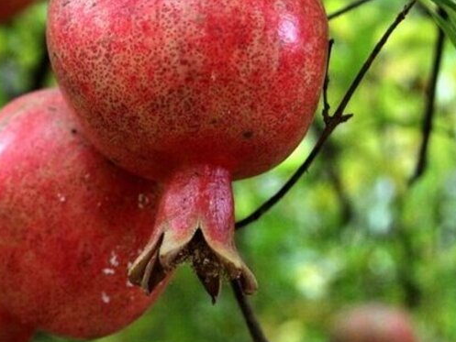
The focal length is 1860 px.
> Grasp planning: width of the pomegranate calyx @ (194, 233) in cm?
3.3
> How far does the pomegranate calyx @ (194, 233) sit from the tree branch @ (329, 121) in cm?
6.3
